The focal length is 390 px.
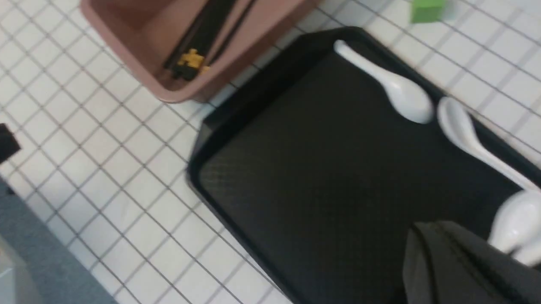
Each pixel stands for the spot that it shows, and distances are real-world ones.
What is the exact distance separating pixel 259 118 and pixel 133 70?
169 millimetres

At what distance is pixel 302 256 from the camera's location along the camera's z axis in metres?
0.47

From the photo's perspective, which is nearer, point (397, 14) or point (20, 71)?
point (397, 14)

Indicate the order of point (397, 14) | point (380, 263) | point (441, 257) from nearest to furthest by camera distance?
point (441, 257)
point (380, 263)
point (397, 14)

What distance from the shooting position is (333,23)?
1.815ft

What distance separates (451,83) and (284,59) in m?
0.22

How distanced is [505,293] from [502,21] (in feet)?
1.75

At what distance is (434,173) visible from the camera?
46.5cm

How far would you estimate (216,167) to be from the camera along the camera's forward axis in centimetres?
51.8

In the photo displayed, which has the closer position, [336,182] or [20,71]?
[336,182]

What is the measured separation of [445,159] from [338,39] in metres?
0.21

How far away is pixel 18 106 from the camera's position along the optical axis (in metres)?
0.61

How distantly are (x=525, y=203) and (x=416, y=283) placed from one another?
16.13 inches

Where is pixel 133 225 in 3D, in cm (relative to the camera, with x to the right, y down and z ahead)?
(-18.1, 9.7, 51.8)

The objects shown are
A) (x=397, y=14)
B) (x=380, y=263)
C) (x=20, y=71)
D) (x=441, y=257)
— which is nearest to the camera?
(x=441, y=257)

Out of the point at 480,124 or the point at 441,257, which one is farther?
the point at 480,124

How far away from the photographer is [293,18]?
0.50 meters

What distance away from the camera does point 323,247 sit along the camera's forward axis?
1.525ft

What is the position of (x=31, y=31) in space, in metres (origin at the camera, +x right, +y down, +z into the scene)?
(-0.397, -0.200, 0.657)

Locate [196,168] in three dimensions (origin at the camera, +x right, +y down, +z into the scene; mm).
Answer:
(-99, 22, 516)

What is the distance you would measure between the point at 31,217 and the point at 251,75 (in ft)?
1.21

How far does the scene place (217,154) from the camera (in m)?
0.52

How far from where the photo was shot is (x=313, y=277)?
458mm
